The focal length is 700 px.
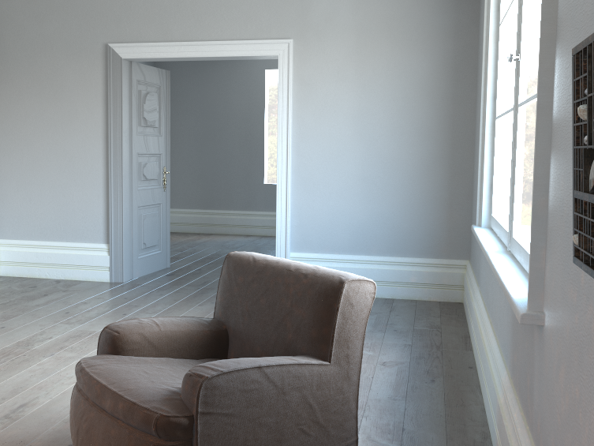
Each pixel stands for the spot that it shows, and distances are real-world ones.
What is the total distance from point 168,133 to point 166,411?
5.41 m

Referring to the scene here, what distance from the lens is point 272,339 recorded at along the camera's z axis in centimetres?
270

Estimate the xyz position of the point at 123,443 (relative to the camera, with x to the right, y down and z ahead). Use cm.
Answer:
(-55, 70, 220)

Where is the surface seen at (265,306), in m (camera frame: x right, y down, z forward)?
(-0.12, 0.33, 2.76)

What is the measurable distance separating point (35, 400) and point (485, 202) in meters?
2.88

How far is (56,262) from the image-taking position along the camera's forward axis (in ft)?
21.6

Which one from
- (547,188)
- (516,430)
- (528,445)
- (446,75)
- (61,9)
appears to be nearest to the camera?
(547,188)

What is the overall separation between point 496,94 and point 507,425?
2.35 metres

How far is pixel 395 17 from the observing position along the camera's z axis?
5.84m

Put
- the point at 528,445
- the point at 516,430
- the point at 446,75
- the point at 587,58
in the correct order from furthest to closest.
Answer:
the point at 446,75
the point at 516,430
the point at 528,445
the point at 587,58

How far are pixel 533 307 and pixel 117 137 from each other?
16.4 feet

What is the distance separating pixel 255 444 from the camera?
2.29m

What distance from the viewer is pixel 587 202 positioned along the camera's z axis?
4.22 ft

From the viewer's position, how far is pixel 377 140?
5.96m

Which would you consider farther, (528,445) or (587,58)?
(528,445)

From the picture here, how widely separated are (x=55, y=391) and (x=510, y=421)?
2244mm

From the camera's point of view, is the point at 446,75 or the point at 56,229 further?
the point at 56,229

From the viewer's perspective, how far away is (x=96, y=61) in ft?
20.9

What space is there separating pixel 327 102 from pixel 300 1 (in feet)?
2.92

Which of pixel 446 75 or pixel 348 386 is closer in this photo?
pixel 348 386

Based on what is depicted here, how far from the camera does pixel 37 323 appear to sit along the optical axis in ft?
16.2

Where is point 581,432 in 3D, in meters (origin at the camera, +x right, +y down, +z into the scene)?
(0.61, 0.45, 1.54)

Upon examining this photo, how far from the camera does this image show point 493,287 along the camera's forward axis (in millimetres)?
3700
